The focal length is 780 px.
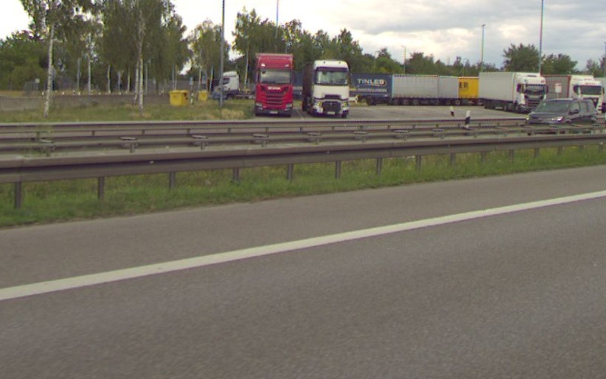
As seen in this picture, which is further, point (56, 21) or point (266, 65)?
point (266, 65)

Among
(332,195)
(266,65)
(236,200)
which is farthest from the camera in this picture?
(266,65)

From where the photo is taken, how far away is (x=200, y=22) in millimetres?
75686

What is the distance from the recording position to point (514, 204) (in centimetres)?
1191

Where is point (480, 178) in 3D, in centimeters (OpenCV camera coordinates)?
(338, -25, 1596)

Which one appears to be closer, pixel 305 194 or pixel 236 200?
pixel 236 200

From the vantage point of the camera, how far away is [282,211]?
1050 cm

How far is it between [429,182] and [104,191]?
19.8ft

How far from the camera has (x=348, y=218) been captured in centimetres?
1006

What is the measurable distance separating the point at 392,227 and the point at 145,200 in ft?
11.2

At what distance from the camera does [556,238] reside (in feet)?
30.2

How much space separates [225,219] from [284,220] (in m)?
0.73

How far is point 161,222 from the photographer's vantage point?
9265 millimetres

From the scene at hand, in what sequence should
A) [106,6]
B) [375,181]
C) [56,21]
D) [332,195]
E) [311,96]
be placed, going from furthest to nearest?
[311,96] > [106,6] > [56,21] > [375,181] > [332,195]

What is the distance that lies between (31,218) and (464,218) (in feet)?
17.7

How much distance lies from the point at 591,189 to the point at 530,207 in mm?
3140

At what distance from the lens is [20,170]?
374 inches

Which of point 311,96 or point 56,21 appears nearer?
point 56,21

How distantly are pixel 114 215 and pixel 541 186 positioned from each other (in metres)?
8.04

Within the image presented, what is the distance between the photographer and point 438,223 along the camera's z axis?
32.9 ft

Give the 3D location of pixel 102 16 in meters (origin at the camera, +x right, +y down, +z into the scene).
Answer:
(-10.48, -8.69, 39.32)

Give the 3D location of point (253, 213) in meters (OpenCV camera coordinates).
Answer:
(-0.67, 0.30, 10.39)

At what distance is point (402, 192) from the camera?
13.2 m
